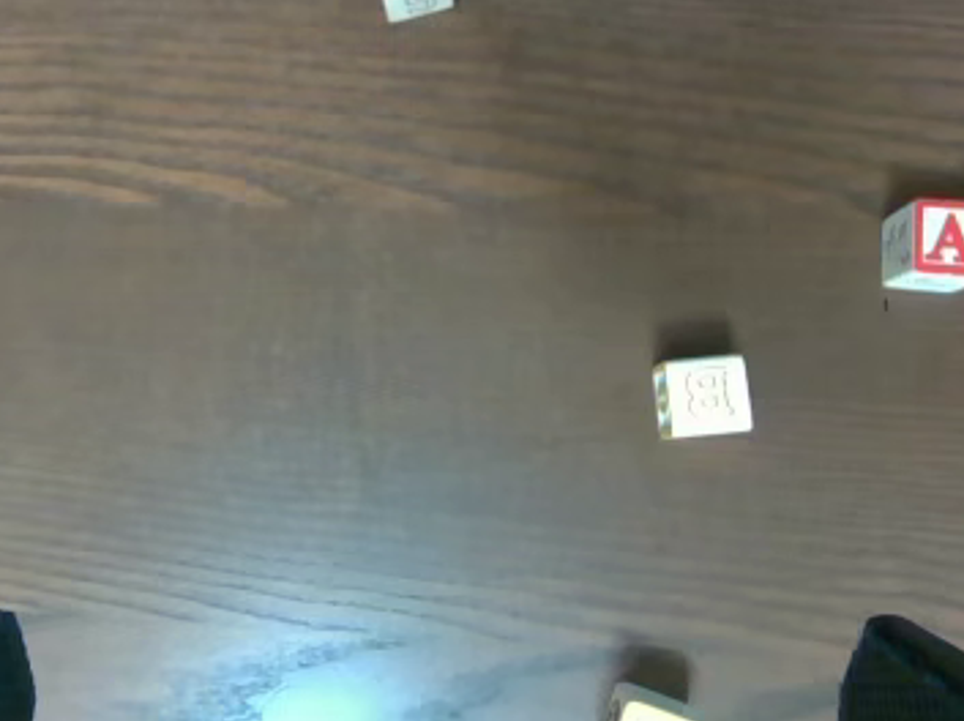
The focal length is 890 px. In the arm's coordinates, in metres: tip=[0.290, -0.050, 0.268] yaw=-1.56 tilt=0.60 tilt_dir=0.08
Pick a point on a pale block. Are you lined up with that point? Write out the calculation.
Pale block: at (703, 383)
Going straight down, the gripper lands at: (457, 524)
Offset right in the image ≈ 0.096 m
Offset up in the image ≈ 0.055 m
Image right, in the arm's axes = (cos(yaw), sin(yaw)) = (cos(-1.56), sin(-1.56)) = (0.011, -1.000)
Image up, in the arm's axes = (-sin(yaw), cos(yaw)) = (1.000, 0.011)
Move = offset right × image right + offset up × image up = 0.096 × (0.011, -1.000) + 0.055 × (1.000, 0.011) = (0.056, -0.095) m
New position = tip + move = (0.290, -0.050) + (0.056, -0.095) = (0.346, -0.145) m
Length of the move = √(0.056² + (-0.095)²) = 0.110 m
Lined up (within 0.02 m)? 0.110 ≥ 0.02, so no
